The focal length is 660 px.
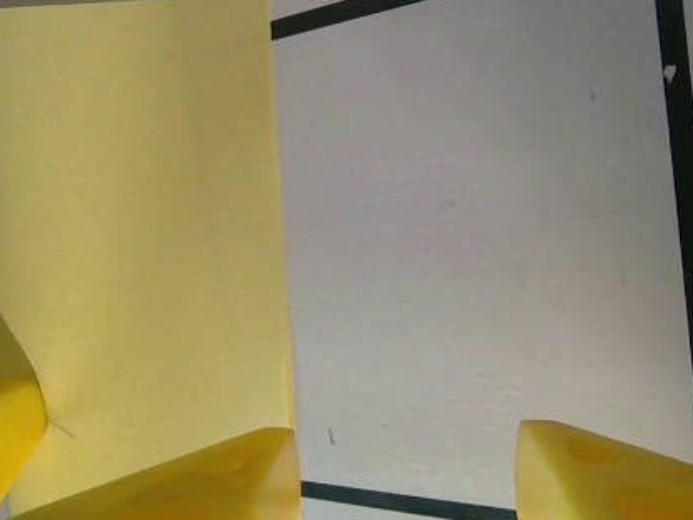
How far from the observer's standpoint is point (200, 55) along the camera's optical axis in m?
0.145

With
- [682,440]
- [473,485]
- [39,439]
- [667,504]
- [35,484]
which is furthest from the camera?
[35,484]

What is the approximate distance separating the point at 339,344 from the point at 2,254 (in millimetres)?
115

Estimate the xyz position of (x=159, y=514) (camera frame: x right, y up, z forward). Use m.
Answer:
(-0.020, -0.027, 0.074)

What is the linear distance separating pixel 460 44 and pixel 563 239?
39 mm

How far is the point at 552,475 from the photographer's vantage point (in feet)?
0.239

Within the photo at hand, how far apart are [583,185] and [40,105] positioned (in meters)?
0.141

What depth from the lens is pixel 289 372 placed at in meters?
0.149

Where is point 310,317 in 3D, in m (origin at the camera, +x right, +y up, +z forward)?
(-0.007, -0.012, 0.142)

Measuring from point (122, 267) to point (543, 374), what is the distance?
108mm

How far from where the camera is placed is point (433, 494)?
0.442 ft

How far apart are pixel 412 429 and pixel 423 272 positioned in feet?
0.107

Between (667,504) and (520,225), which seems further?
(520,225)

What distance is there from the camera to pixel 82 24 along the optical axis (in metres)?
0.162

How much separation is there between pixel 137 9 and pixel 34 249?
7.6 cm

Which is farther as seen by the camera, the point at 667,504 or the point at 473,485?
the point at 473,485

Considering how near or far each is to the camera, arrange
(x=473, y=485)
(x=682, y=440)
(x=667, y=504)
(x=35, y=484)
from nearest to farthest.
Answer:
(x=667, y=504) → (x=682, y=440) → (x=473, y=485) → (x=35, y=484)

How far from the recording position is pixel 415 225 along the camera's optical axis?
12.5 centimetres

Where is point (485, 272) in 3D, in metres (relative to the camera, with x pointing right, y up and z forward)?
(0.026, -0.002, 0.120)

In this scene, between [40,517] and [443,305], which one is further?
[443,305]

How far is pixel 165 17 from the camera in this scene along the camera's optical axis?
14.8cm

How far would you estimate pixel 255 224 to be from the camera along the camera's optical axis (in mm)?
145

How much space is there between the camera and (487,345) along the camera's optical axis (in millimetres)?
122
